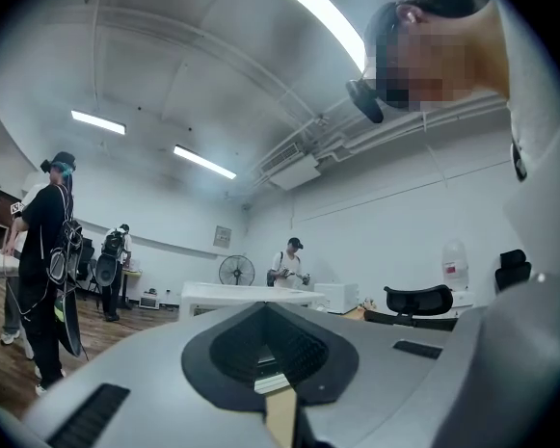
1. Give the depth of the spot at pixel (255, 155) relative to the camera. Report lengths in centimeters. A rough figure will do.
300
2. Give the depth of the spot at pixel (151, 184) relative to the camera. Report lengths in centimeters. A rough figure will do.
275
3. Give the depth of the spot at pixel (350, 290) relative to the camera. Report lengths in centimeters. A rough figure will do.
122
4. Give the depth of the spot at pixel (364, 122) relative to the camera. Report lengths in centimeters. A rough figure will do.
213
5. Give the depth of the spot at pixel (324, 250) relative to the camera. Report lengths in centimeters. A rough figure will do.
239
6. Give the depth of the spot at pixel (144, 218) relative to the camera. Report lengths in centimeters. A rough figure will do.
256
